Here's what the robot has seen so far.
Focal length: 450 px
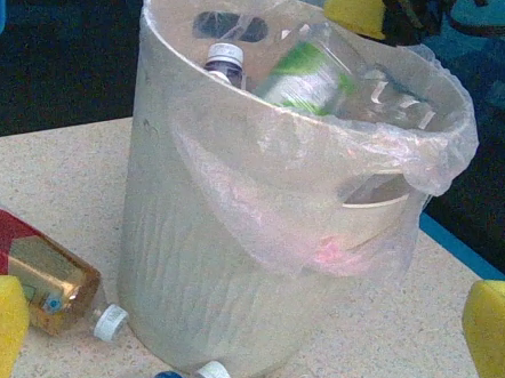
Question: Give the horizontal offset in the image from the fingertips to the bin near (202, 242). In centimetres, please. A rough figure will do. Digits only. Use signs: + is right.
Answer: -3

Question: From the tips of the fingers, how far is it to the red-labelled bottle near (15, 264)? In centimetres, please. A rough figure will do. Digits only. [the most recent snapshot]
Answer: 36

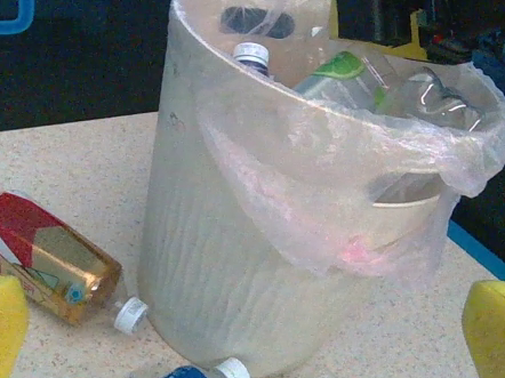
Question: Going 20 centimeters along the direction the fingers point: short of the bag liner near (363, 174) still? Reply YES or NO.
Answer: NO

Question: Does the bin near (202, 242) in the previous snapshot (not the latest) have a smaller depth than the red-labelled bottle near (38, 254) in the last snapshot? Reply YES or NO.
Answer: YES

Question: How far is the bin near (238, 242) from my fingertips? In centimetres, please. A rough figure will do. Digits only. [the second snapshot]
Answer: 21

